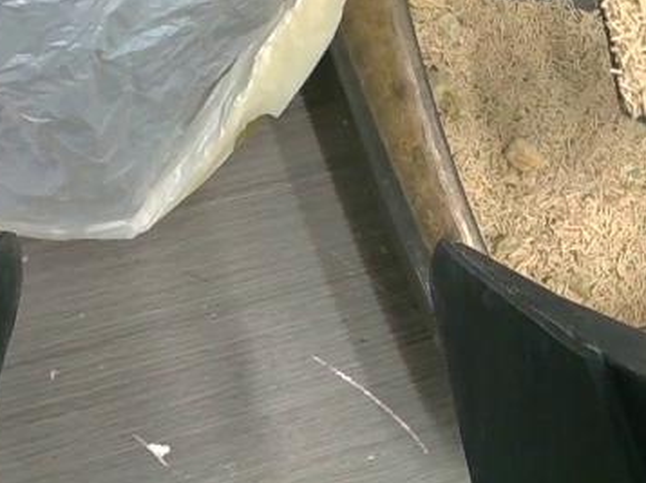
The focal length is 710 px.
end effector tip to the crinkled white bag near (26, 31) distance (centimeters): 7.5
